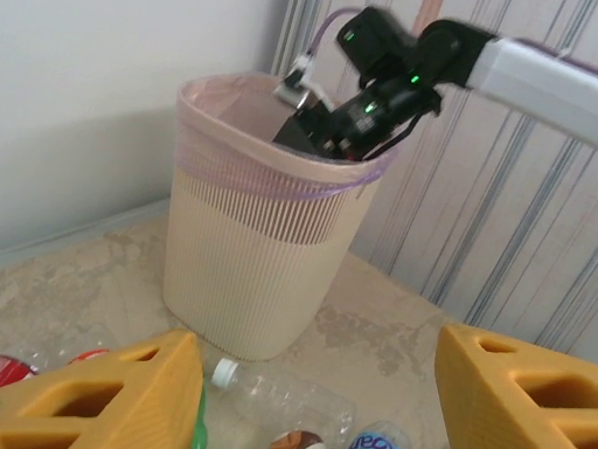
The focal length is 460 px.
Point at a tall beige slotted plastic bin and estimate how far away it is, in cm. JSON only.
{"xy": [264, 215], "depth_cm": 48.0}
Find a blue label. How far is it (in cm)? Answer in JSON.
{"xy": [370, 447], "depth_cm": 46.9}
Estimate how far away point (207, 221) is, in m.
0.518
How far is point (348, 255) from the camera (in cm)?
87.4
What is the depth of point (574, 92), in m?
0.400
